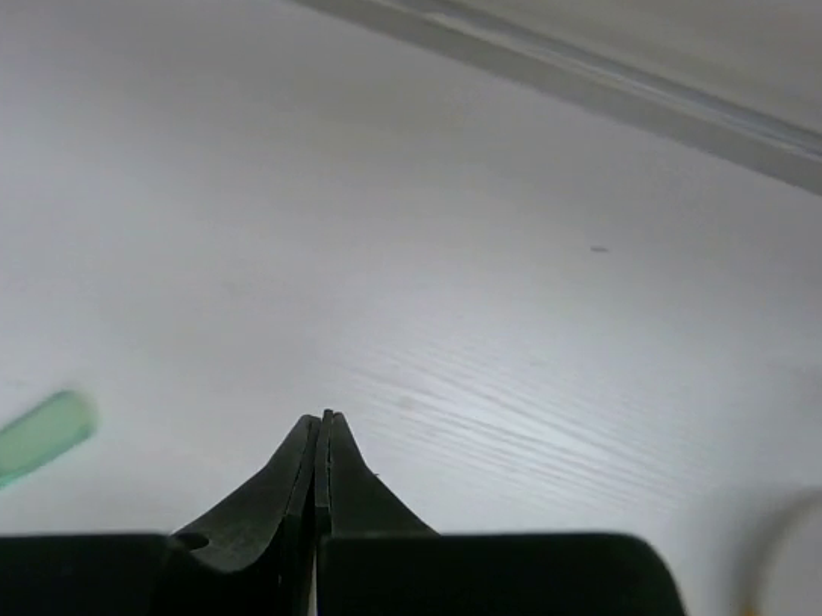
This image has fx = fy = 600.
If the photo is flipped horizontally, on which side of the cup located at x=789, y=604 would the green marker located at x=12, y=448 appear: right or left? Right.
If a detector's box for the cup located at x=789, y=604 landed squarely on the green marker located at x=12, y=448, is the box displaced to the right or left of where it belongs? Left.
